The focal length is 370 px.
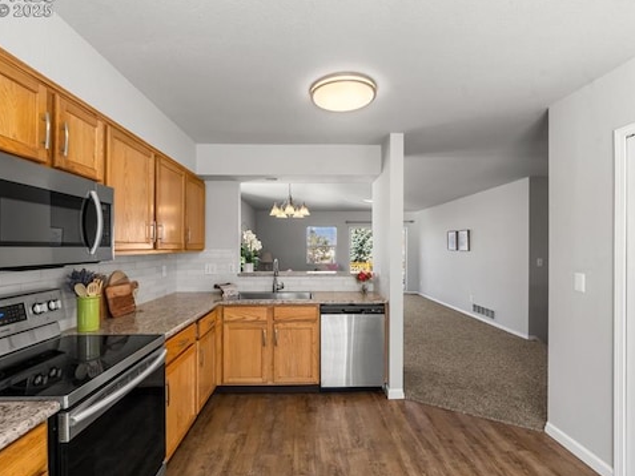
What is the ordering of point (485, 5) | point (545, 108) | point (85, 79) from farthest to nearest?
point (545, 108) > point (85, 79) > point (485, 5)

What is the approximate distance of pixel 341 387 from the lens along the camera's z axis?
3.38m

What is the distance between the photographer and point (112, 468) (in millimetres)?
1452

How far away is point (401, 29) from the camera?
1.82 m

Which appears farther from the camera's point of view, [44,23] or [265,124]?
[265,124]

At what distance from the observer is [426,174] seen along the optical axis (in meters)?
5.32

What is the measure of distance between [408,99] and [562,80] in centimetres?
94

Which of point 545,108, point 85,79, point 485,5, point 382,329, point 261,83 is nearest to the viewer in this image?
point 485,5

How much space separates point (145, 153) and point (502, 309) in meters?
5.75

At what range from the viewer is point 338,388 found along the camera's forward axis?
3.39 metres

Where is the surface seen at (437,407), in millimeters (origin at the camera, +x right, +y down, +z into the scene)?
(1031, 1466, 3119)

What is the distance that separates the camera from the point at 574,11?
170 cm

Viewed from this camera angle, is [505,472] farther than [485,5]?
Yes

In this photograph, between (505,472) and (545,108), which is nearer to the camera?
(505,472)

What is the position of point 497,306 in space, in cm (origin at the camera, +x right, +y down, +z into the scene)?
(304, 117, 621)

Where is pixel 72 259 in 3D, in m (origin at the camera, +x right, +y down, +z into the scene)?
(-1.11, 0.10, 1.67)

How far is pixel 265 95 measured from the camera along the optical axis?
2566 mm

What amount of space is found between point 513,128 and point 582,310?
1.67 m

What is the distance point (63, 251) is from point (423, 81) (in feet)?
7.24

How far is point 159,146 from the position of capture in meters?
2.86

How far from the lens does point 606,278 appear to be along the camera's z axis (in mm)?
2222

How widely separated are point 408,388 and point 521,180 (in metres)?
3.75

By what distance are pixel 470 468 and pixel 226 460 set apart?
1.54 metres
